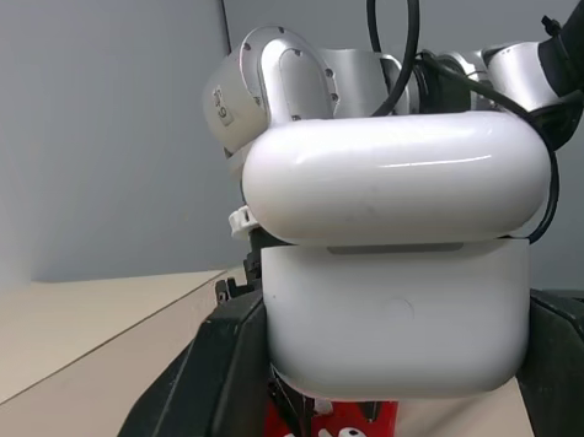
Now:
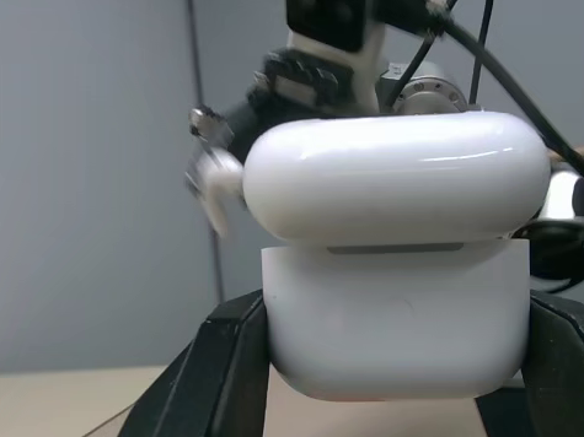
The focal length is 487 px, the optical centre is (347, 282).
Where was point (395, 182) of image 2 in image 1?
moved
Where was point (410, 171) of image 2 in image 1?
moved
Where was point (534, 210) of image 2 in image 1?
on the gripper
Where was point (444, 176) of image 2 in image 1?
moved
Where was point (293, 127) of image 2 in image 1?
on the gripper
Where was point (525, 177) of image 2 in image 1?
on the gripper
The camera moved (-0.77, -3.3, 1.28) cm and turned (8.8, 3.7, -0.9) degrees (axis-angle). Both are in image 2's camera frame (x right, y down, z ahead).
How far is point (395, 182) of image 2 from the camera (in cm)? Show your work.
Match in image 1: it moved, so can't triangulate
Estimated depth ~ 7.4 cm
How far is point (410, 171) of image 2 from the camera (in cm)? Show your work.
Match in image 1: it moved, so can't triangulate
Estimated depth ~ 7.3 cm
